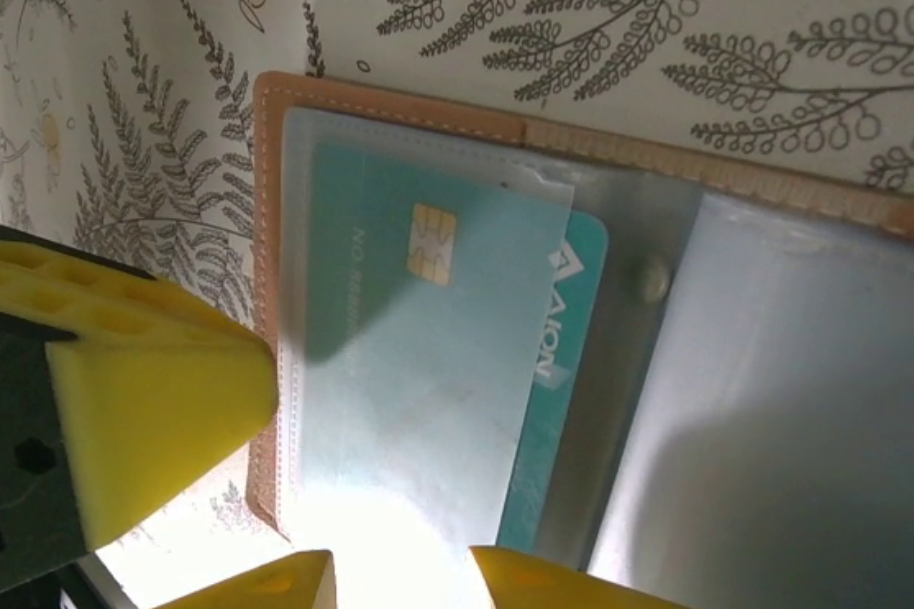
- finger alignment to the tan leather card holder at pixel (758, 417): 0.04 m right and 0.03 m up
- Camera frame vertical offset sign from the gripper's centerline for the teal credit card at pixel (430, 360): Up
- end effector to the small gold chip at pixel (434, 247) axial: 0.02 m
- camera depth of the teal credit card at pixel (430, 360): 0.10 m
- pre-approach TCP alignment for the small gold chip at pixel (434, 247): 0.00 m right and 0.04 m up
